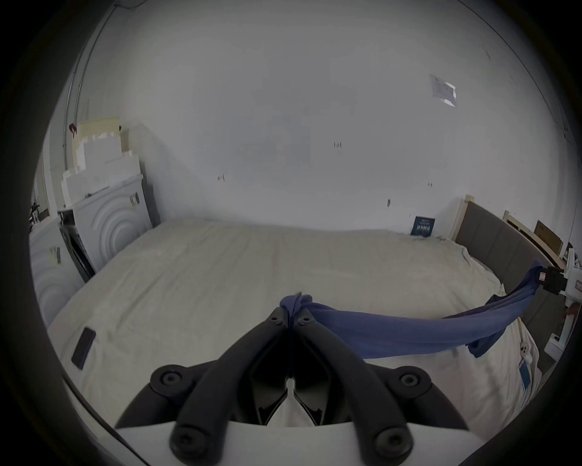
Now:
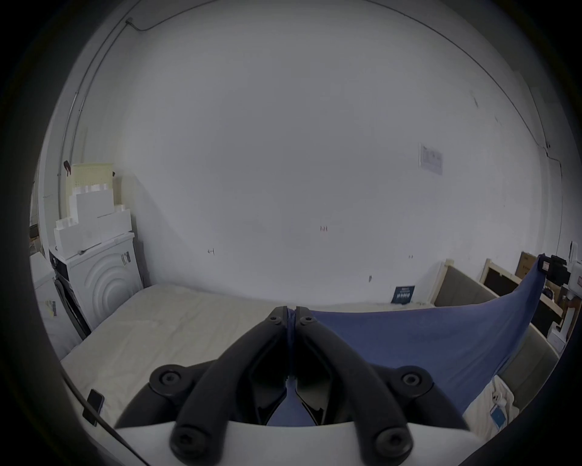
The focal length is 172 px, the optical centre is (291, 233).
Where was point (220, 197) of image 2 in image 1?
[229, 120]
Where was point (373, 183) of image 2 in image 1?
[385, 103]
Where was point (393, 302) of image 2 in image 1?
[413, 234]
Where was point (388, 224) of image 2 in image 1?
[404, 145]
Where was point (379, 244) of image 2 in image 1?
[396, 165]
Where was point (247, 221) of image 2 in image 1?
[257, 139]
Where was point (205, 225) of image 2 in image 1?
[214, 151]
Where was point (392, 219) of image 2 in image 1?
[407, 140]
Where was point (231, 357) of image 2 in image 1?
on the gripper
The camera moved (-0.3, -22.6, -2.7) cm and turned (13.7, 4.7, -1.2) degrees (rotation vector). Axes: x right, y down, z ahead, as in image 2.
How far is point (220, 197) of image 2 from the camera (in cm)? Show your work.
Match in image 1: (229, 120)
Lens distortion: too large to triangulate
Depth by eye ≈ 88.5 cm
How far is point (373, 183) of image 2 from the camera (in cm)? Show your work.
Match in image 1: (385, 103)
Lens distortion: too large to triangulate
Depth by eye ≈ 84.3 cm
